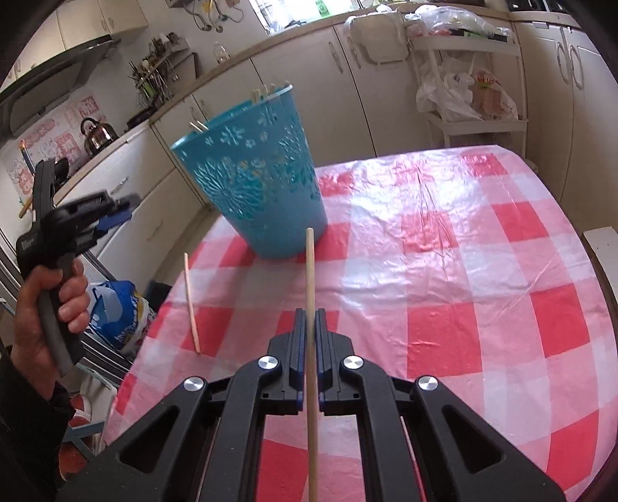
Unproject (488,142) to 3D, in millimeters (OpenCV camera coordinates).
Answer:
(635, -419, 600)

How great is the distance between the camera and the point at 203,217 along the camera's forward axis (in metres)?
1.445

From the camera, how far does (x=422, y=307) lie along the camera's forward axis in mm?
166

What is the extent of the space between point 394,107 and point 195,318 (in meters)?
0.968

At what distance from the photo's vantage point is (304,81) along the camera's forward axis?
768mm

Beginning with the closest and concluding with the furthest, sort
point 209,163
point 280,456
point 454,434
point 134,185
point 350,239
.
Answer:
point 454,434 → point 280,456 → point 209,163 → point 350,239 → point 134,185

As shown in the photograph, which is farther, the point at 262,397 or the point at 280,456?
the point at 280,456

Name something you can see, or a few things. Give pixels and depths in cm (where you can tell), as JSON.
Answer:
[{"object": "checked tablecloth", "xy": [463, 270], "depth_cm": 17.0}, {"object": "teal basket", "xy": [255, 185], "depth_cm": 18.7}, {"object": "wooden chopstick", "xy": [310, 294]}]

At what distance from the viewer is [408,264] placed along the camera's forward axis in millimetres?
197

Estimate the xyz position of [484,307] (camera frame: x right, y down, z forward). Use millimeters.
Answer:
(131, 37, 142)

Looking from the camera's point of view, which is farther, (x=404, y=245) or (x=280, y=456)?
(x=404, y=245)

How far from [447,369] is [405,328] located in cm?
4.5

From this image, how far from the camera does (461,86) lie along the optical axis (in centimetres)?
45.4

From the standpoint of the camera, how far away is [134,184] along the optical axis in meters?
0.961

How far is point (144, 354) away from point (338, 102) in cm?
101.0

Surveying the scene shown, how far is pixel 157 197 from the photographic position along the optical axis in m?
1.102

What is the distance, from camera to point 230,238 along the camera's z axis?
326 mm

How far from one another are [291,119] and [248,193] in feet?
0.239
